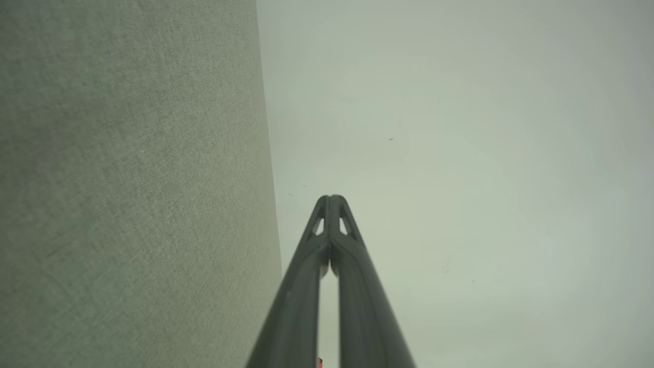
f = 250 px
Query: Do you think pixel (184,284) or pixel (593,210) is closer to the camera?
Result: Pixel (184,284)
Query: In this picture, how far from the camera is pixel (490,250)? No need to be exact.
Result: Roughly 0.68 m
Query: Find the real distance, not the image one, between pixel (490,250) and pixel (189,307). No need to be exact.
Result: Roughly 0.75 m
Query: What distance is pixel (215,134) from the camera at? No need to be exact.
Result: Roughly 0.20 m
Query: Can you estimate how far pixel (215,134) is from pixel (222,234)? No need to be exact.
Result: Roughly 0.09 m
